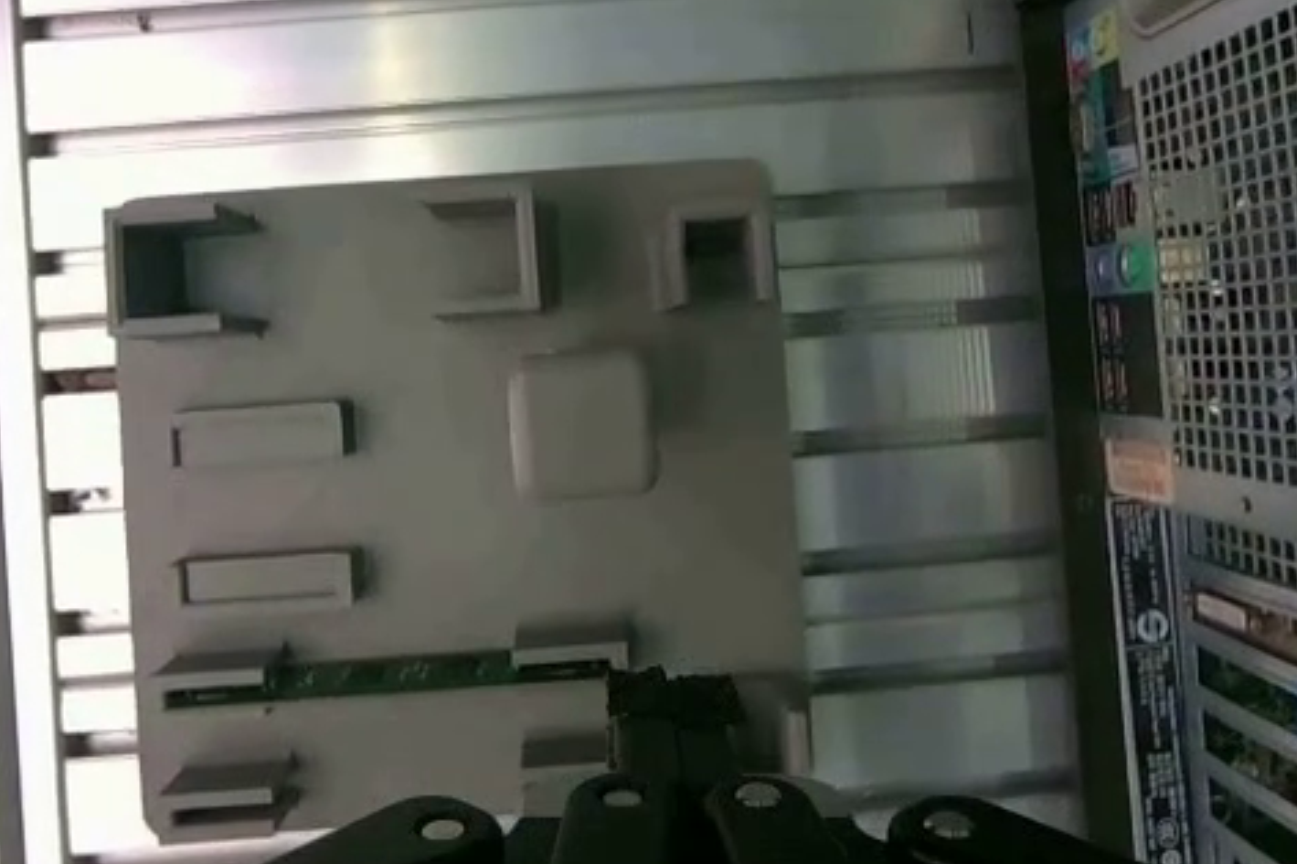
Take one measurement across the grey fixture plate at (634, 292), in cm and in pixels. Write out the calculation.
Physical size: about 21.7 cm
Opposite edges: (125, 535), (792, 486)
Apparent size = sqrt((792 - 125)^2 + (535 - 486)^2) = 669 px
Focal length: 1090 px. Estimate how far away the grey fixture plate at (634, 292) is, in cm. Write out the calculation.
Distance = focal length * physical size / apparent size = 1090 * 21.7 / 669 = 35.4 cm
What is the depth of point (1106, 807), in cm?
34.5
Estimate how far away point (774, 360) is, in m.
0.358
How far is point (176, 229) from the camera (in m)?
0.332
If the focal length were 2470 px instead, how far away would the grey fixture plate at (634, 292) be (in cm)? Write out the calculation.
Distance = focal length * physical size / apparent size = 2470 * 21.7 / 669 = 80.1 cm
